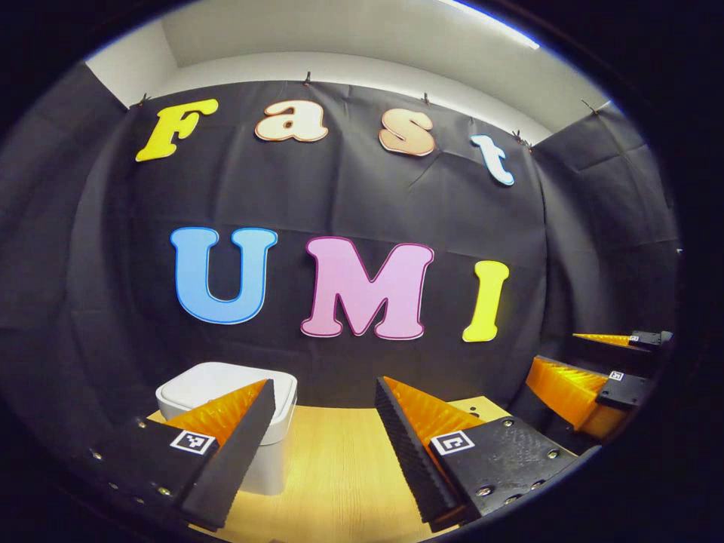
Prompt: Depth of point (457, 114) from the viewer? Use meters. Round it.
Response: around 0.73m

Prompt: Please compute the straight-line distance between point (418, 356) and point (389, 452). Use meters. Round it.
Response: around 0.35m

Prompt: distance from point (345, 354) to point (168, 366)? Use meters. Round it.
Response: around 0.63m

